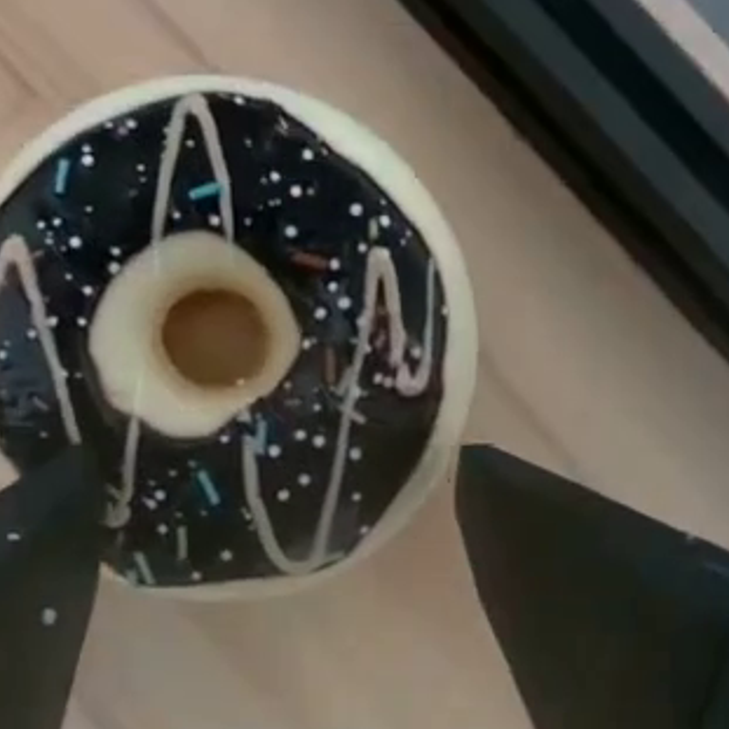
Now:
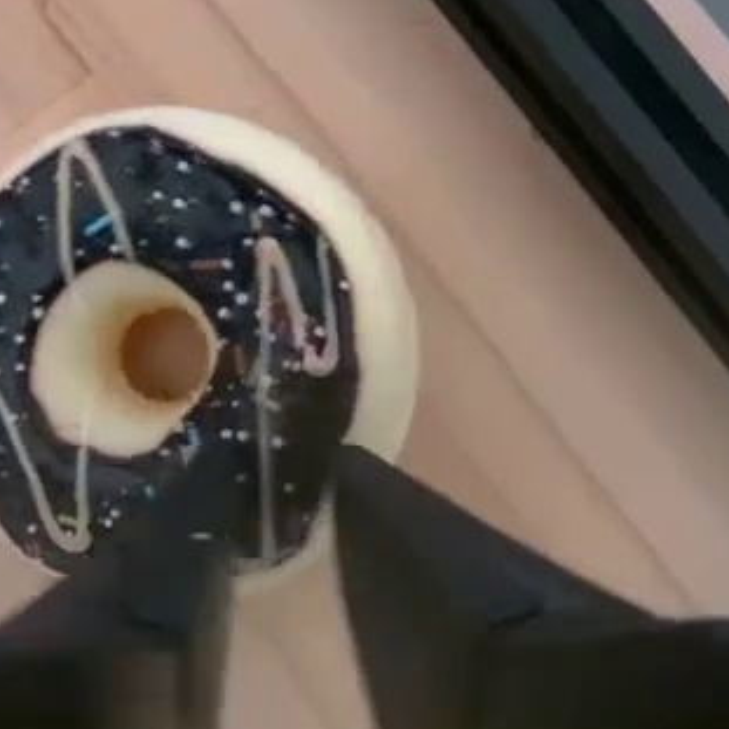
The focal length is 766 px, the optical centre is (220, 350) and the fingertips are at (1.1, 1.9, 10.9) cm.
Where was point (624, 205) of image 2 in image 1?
[614, 202]
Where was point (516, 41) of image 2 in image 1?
[493, 40]
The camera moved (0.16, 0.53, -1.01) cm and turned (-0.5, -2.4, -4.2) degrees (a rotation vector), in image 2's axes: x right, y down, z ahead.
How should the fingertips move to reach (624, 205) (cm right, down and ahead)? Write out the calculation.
Same point in image 1: (614, 202)
Lens distortion: small
Corrected for the turn = (614, 202) rotated by (0.5, 2.4, 4.2) degrees = (667, 223)
Shift in x = 667 − 624 = 43 px
Pixels from centre = 667 − 220 = 447 px
Depth = (focal length × move right − pixels from centre × move ahead) / shift = (766 × 0.16 − 447 × (-1.01)) / 43 = (122.56 − (-451.47)) / 43 = 574.03 / 43 = 13.3 cm
Right of the camera = (x − centre x) × depth / focal length = (624 − 220) × 13.3 / 766 = 7.0 cm
Down from the camera = (y − centre y) × depth / focal length = (205 − 350) × 13.3 / 766 = -2.5 cm
Offset = (right, down, depth) − fingertips = (7.0, -2.5, 13.3) − (1.1, 1.9, 10.9) = (5.9, -4.4, 2.4) cm
If I closed now, would that point be between the fingertips? no
